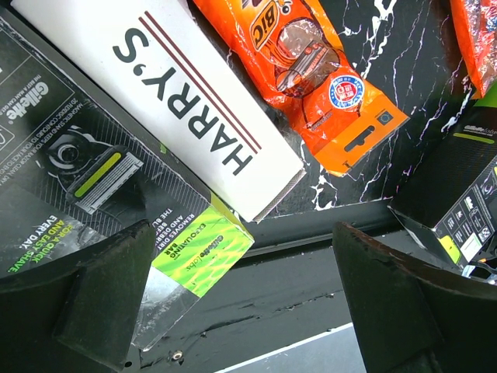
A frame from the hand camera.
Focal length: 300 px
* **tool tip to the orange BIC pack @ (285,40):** 126 mm
